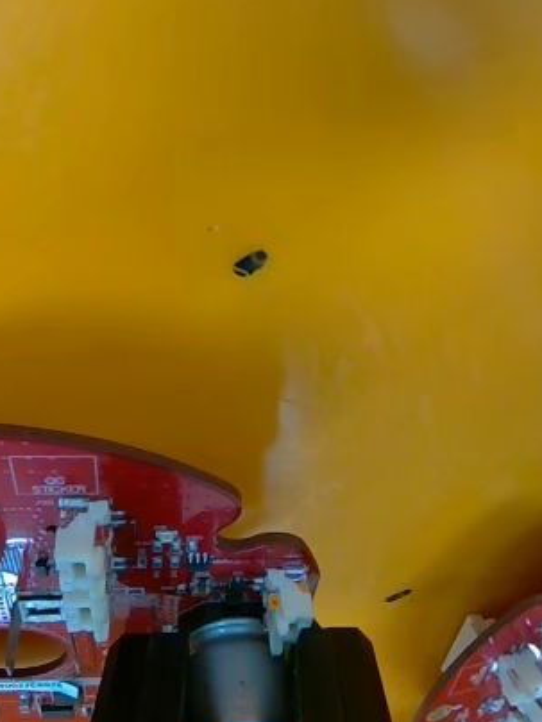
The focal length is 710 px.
Could you work out the distance between the surface at 353,84 and the surface at 126,392?
Answer: 0.054 m.
I want to know how far the round red circuit board located at 27,533 is from the surface at 233,140. (Use null if it's out of view.)
Answer: 0.061 m.
